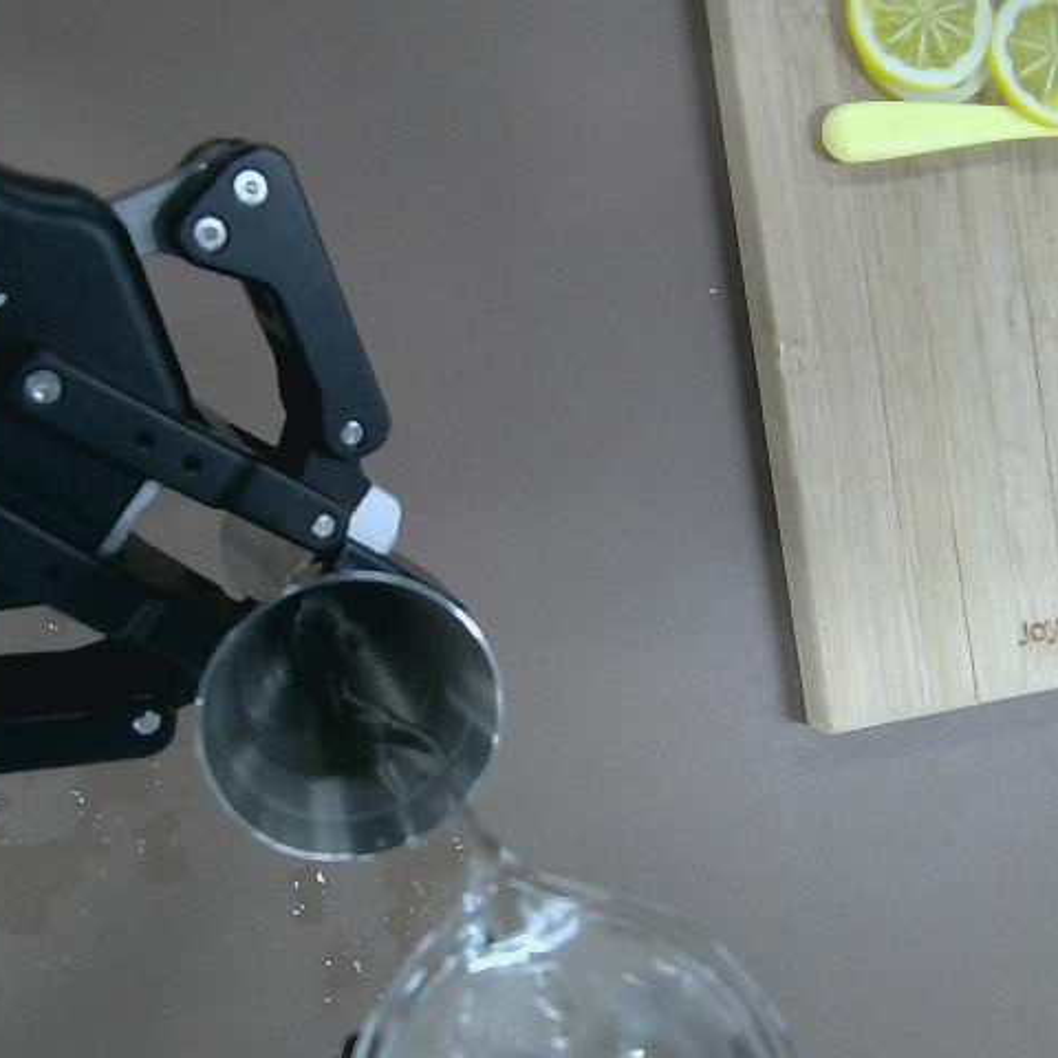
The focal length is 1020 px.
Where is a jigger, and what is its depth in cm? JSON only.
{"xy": [353, 693], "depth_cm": 19.1}
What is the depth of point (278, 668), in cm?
19.0
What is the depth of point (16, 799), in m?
0.352
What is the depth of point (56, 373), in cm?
16.5
